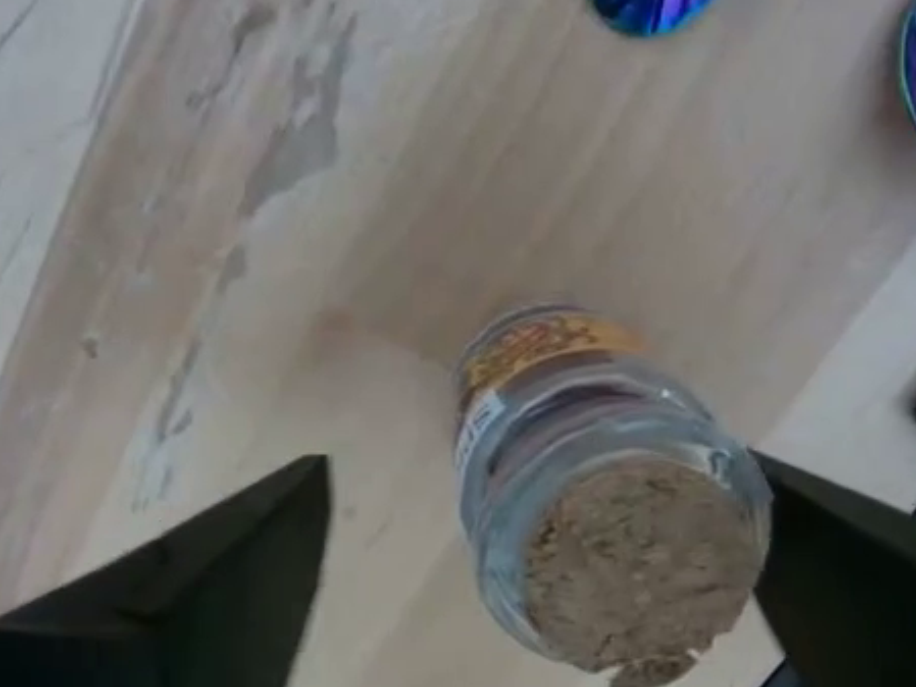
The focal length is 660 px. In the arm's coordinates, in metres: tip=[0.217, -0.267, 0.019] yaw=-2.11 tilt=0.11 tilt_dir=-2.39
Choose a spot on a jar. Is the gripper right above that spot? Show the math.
Jar: at (570, 404)
Going straight down, the gripper lands at: (521, 472)
Gap right in the picture ≈ 0.006 m
Gap up in the picture ≈ 0.015 m
Picture right, in the arm's axes = (cos(yaw), sin(yaw)) = (cos(-2.11), sin(-2.11)) = (-0.513, -0.858)
Picture up, in the arm's axes = (-sin(yaw), cos(yaw)) = (0.858, -0.513)
Move = gap right * picture right + gap up * picture up = 0.006 * (-0.513, -0.858) + 0.015 * (0.858, -0.513) = (0.010, -0.013) m
Goal = tip + move = (0.217, -0.267) + (0.010, -0.013) = (0.227, -0.280) m
Length of the move = sqrt(0.010^2 + (-0.013)^2) = 0.016 m
Lined up (within 0.02 m)? 0.016 < 0.02, so yes
